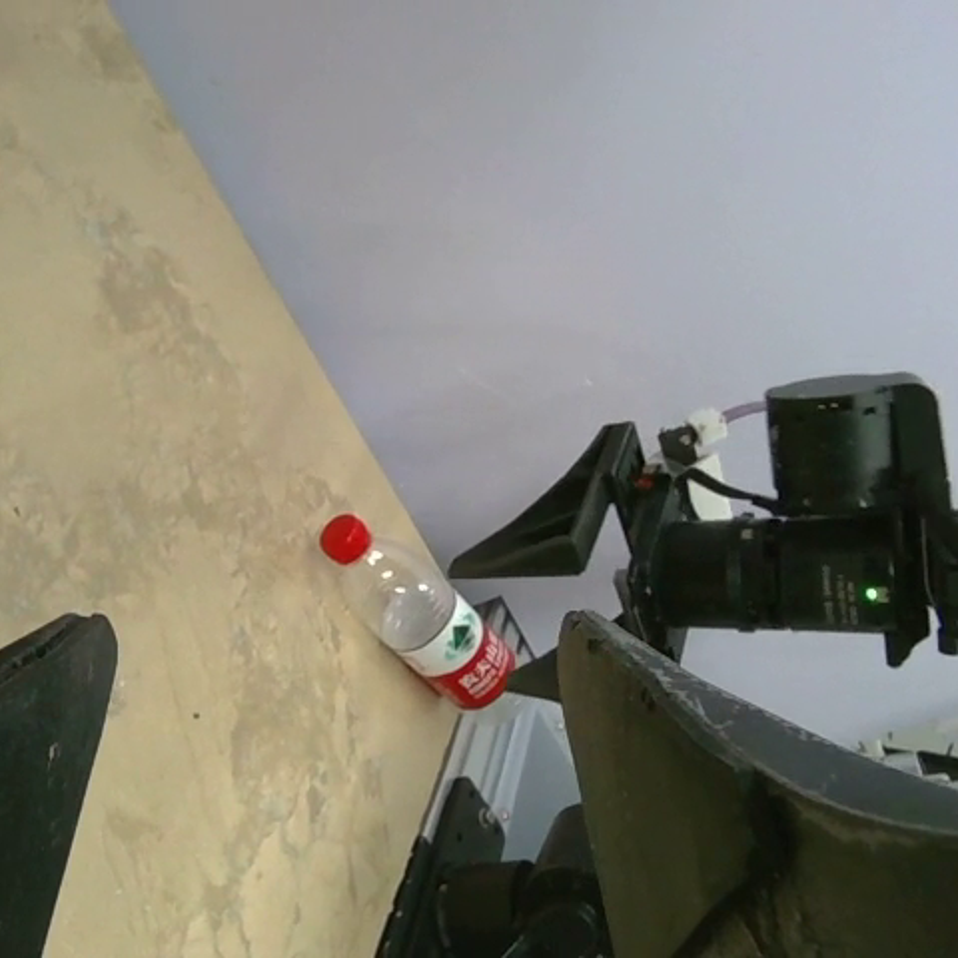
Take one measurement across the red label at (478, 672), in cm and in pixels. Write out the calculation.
Physical size ≈ 5.7 cm
Endpoints: (451, 698), (506, 647)
Size in the image = √((506 - 451)² + (698 - 647)²) = 75 px
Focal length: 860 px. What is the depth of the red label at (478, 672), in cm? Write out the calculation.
Distance from the camera = focal length × physical size / size in the image = 860 × 5.7 / 75 = 65.4 cm
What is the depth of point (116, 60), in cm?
59.2
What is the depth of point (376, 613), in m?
0.61
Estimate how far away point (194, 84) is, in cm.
64.3
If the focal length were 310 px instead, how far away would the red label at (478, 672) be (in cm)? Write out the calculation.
Distance from the camera = focal length × physical size / size in the image = 310 × 5.7 / 75 = 23.6 cm
